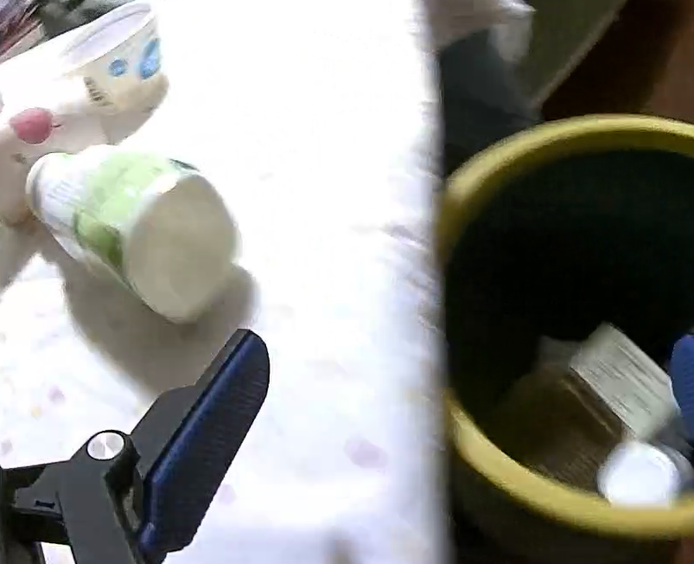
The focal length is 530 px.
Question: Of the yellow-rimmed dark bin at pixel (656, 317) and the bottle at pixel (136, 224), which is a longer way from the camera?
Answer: The yellow-rimmed dark bin.

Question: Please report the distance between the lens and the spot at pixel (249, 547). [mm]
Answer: 149 millimetres.

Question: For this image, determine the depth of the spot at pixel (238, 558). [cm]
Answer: 14.8 centimetres.

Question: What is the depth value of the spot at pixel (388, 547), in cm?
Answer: 13.9 centimetres.

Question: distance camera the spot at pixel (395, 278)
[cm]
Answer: 19.4 centimetres.

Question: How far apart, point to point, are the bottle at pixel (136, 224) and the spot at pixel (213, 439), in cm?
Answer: 9.6 centimetres.

